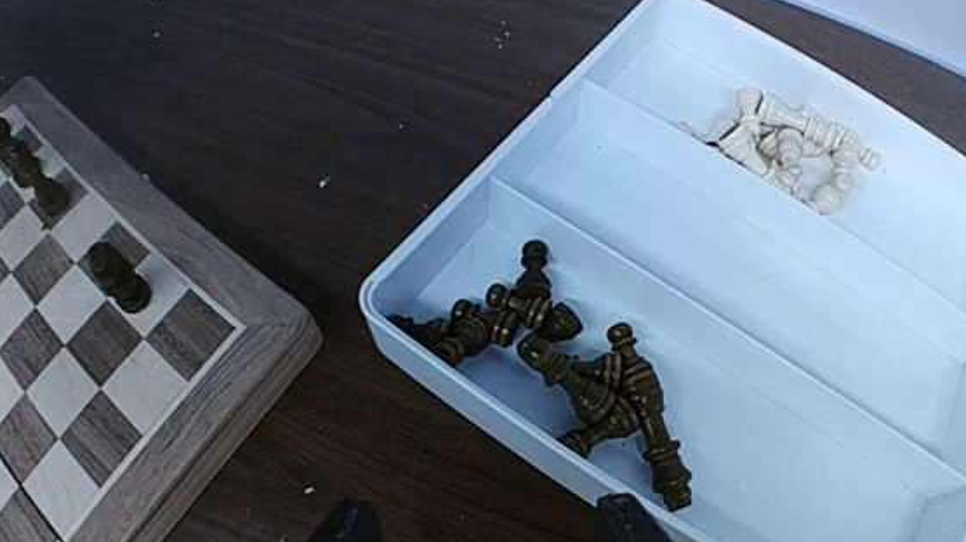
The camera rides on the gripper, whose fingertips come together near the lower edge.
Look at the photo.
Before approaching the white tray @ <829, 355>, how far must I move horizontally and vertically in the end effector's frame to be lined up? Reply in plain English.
The sideways and vertical offset from the gripper's axis to the white tray @ <829, 355> is 165 millimetres to the right and 72 millimetres down.

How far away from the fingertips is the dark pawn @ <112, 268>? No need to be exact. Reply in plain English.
My estimate: 184 millimetres.

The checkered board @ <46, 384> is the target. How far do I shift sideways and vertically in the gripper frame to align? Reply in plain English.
You'd move 189 millimetres to the left and 63 millimetres down.

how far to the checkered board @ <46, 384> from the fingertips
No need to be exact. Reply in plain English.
Looks like 218 millimetres.

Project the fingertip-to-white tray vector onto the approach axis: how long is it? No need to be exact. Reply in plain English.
130 millimetres along the approach axis.

